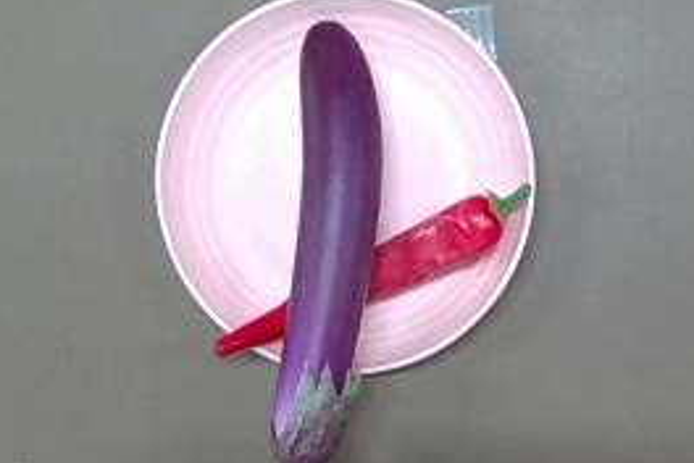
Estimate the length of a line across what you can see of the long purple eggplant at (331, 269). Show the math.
Physical span ≈ 3.6 cm
Edges: (294, 267), (368, 272)
Span in the image = sqrt((368 - 294)^2 + (272 - 267)^2) = 74 px
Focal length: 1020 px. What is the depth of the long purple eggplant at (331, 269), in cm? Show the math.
Depth = focal length * physical span / span in the image = 1020 * 3.6 / 74 = 49.6 cm
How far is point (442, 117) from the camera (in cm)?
53.4
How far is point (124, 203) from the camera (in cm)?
55.5
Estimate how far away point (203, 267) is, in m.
0.538
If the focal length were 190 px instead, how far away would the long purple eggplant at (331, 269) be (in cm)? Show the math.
Depth = focal length * physical span / span in the image = 190 * 3.6 / 74 = 9.2 cm
